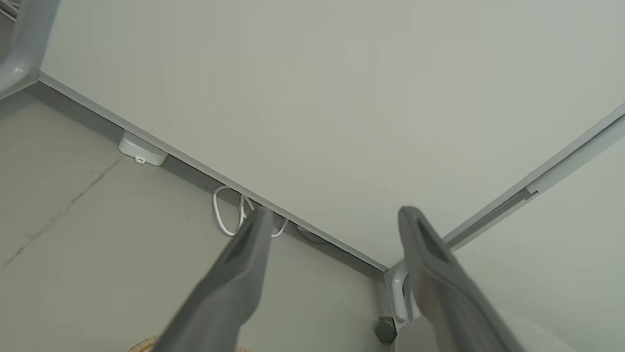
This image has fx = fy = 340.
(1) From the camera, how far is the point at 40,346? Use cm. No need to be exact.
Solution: It's about 46 cm away.
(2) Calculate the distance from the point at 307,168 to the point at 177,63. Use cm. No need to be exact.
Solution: Roughly 33 cm.
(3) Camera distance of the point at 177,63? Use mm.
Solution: 663 mm.
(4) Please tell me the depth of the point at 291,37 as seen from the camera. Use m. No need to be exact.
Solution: About 0.62 m from the camera.
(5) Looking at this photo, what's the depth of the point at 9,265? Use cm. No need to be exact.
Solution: I'd estimate 51 cm.
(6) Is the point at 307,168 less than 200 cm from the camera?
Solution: yes
